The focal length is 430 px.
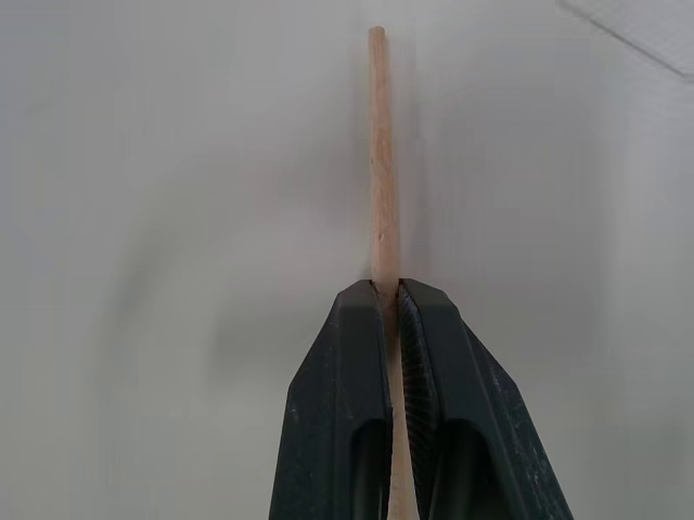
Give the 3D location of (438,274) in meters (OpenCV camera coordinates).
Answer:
(0.023, 0.003, 0.105)

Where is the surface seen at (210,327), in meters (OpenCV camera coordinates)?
(-0.032, 0.015, 0.104)

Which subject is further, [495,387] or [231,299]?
[231,299]

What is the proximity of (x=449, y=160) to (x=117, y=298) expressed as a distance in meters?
0.089

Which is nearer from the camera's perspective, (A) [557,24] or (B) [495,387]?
(B) [495,387]

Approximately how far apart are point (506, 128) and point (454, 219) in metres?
0.029

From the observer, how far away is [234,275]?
0.104 metres

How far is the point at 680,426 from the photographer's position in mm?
108

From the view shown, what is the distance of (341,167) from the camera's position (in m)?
0.106

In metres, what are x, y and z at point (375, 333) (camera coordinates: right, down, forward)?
(0.005, 0.011, 0.072)

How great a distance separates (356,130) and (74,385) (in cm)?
9.2

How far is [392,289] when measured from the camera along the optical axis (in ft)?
0.331

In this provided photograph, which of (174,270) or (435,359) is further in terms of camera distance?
(174,270)

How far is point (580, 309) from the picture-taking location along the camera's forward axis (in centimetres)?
10.8

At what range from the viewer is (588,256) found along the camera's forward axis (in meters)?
0.110

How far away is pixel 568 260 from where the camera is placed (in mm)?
109

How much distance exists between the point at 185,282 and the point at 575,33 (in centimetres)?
12.2

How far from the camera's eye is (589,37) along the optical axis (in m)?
0.115

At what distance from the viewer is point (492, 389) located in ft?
0.211

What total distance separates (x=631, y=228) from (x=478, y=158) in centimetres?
4.5
